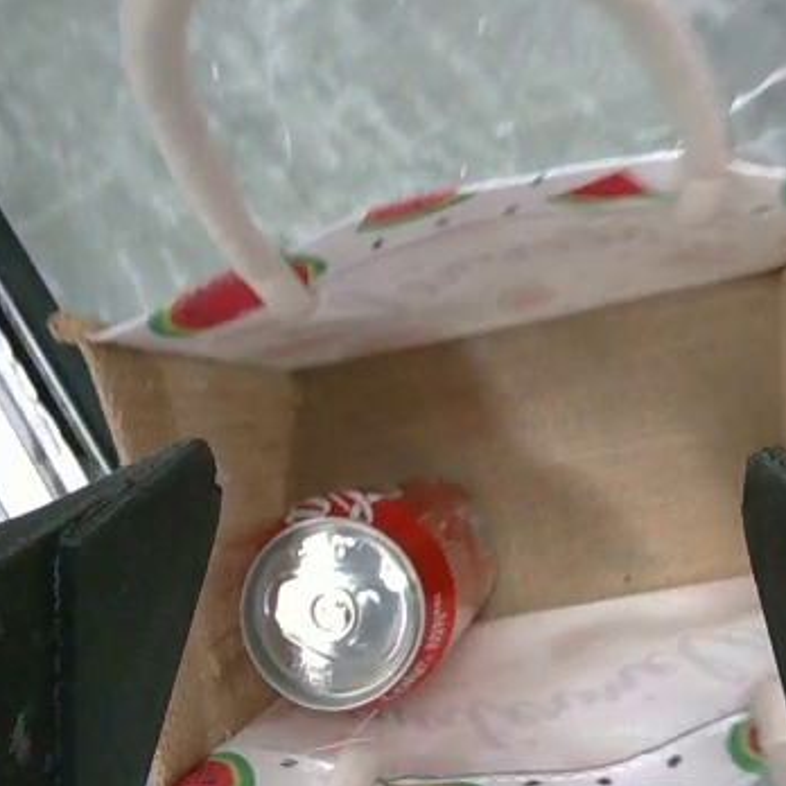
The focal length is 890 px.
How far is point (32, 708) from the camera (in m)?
0.093
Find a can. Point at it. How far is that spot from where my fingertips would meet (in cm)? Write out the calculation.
Where the fingertips would meet: at (495, 451), depth ≈ 14.9 cm
Can: at (369, 581), depth ≈ 24.9 cm
Ahead = object depth - fingertip depth = 24.9 - 14.9 = 10.0 cm
Right of the fingertips ≈ -3.7 cm
Down from the fingertips ≈ 4.8 cm
Distance = √(ahead² + right² + down²) = √(10.0² + (-3.7)² + 4.8²) = 11.7 cm
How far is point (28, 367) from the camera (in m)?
0.395
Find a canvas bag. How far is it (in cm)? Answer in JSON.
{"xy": [579, 339], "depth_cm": 35.8}
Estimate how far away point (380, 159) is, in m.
0.380
